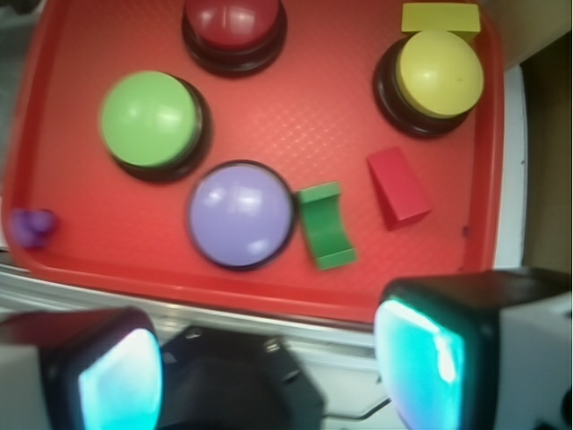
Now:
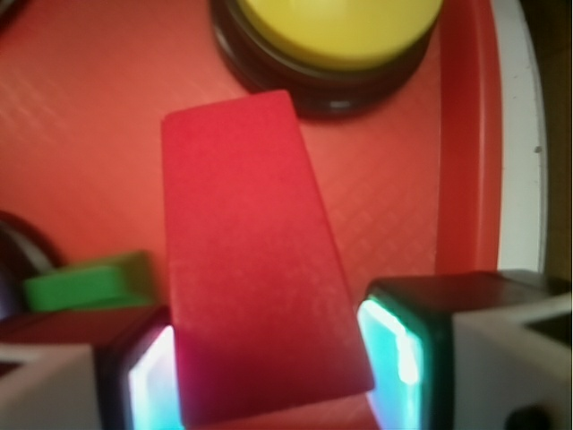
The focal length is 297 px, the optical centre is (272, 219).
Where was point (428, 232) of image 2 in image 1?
[465, 197]
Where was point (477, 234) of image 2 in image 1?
[490, 196]
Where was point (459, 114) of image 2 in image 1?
[483, 140]
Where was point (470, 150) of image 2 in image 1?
[487, 157]
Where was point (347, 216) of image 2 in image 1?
[427, 185]
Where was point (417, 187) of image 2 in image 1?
[461, 174]
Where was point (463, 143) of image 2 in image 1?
[484, 154]
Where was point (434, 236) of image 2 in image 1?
[468, 199]
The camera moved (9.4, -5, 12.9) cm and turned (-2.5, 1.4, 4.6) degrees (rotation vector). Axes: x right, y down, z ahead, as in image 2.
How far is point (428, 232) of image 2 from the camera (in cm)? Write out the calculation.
In image 1: (465, 197)
Lens distortion: too large to triangulate
Estimated depth ≈ 13.0 cm
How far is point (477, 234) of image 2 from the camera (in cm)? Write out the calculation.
In image 1: (490, 196)
Lens distortion: too large to triangulate
Estimated depth ≈ 11.5 cm
